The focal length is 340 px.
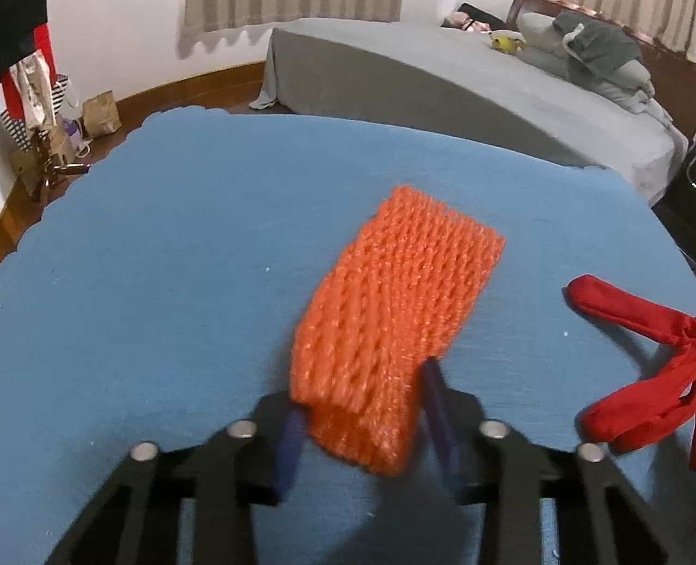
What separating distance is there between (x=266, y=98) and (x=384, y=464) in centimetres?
191.1

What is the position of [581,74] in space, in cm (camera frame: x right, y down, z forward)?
(105.9, -97.6, 103.8)

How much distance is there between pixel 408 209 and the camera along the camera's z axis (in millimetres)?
165

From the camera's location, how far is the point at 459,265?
145 mm

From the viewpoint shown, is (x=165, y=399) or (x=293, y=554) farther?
(x=165, y=399)

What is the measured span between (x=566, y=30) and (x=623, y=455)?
1.781 metres

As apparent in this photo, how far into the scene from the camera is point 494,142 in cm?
67.3

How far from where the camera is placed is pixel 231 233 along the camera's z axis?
0.180 m

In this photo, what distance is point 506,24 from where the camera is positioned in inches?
77.14

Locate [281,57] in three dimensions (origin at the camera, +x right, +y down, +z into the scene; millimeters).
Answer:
(-358, -1142, 1407)

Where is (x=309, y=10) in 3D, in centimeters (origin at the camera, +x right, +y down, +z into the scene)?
(-28.8, -178.9, 165.2)

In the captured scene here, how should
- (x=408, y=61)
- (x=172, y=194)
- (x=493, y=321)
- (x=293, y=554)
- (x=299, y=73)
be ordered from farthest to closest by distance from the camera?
(x=299, y=73), (x=408, y=61), (x=172, y=194), (x=493, y=321), (x=293, y=554)

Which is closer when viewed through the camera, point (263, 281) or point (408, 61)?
point (263, 281)

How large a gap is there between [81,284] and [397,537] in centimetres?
20.4

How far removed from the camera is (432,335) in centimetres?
12.6

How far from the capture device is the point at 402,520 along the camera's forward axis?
0.301 feet

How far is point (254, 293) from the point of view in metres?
0.154

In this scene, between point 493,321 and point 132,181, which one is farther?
point 132,181

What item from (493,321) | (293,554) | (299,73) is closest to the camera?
(293,554)

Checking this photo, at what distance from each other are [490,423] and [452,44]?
153.3cm

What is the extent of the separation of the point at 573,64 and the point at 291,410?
5.848 ft

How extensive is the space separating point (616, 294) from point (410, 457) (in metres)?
0.145

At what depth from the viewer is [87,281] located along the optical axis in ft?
0.505
